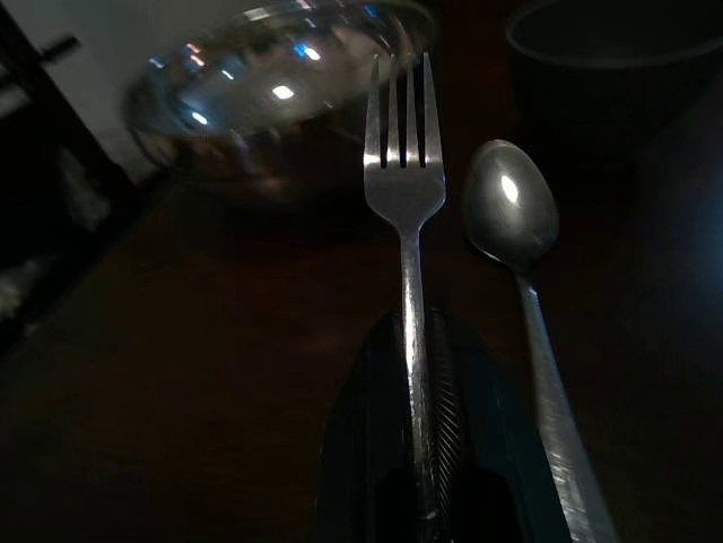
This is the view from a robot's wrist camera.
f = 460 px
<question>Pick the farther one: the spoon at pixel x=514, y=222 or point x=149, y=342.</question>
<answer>Point x=149, y=342</answer>
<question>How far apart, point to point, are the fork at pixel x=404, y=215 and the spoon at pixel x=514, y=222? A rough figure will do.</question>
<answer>6 cm</answer>
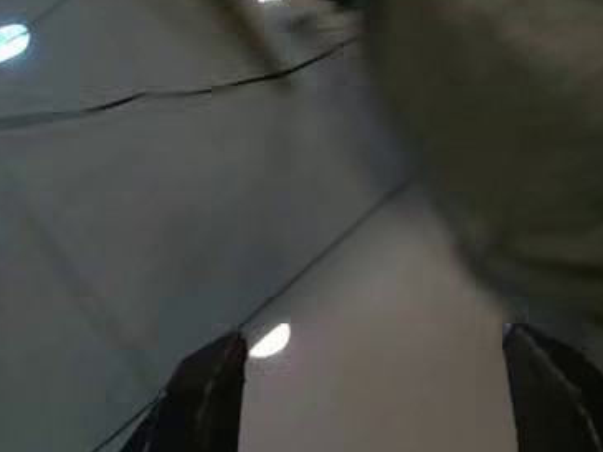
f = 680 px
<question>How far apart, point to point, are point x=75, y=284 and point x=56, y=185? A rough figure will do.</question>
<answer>14 cm</answer>
